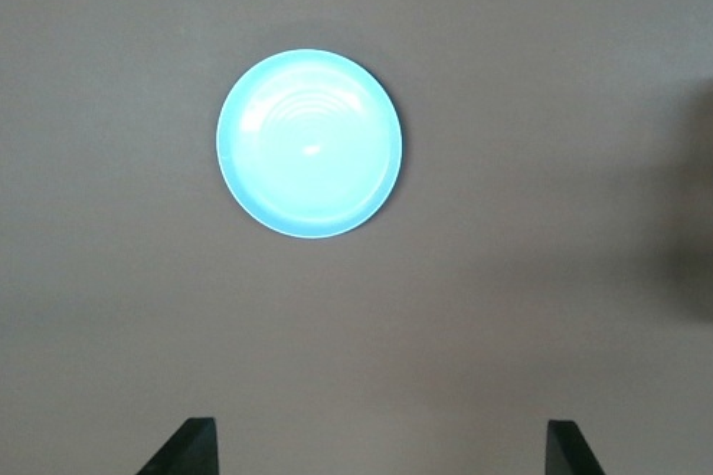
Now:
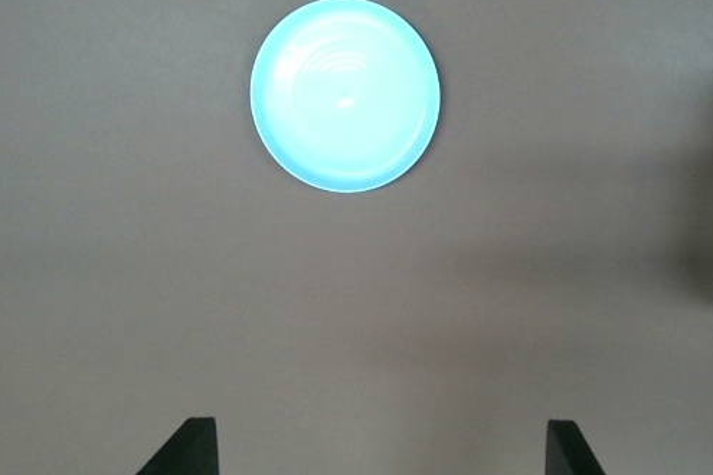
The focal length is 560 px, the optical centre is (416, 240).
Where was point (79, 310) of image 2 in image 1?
[72, 372]
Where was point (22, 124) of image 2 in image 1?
[6, 197]
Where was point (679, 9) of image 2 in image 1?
[633, 28]
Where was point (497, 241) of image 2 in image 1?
[475, 273]
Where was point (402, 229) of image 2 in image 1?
[379, 269]
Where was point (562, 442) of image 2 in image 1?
on the gripper
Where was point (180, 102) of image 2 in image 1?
[153, 163]
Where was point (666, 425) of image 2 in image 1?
[671, 449]
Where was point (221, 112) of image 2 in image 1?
[192, 170]
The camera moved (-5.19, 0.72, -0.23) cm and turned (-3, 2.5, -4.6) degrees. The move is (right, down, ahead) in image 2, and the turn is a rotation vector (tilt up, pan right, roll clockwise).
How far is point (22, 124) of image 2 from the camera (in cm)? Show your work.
Same point in image 1: (6, 197)
Lens distortion: small
Corrected for the turn = (6, 197) rotated by (3, -2.5, 4.6) degrees = (-30, 130)
Parallax in x = -30 - 22 = -52 px
Pixels from centre = -30 - 416 = -446 px
Depth = (focal length * move right - pixels from centre * move ahead) / parallax = (560 * (-5.19) - (-446) * (-0.23)) / (-52) = (-2906.4 - 102.58) / (-52) = -3008.98 / (-52) = 57.9 cm
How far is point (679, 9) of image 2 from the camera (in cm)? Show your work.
Same point in image 1: (633, 28)
Lens distortion: small
Corrected for the turn = (633, 28) rotated by (3, -2.5, 4.6) degrees = (627, 15)
Parallax in x = 627 - 679 = -52 px
Pixels from centre = 627 - 416 = 211 px
Depth = (focal length * move right - pixels from centre * move ahead) / parallax = (560 * (-5.19) - 211 * (-0.23)) / (-52) = (-2906.4 - (-48.53)) / (-52) = -2857.87 / (-52) = 55.0 cm
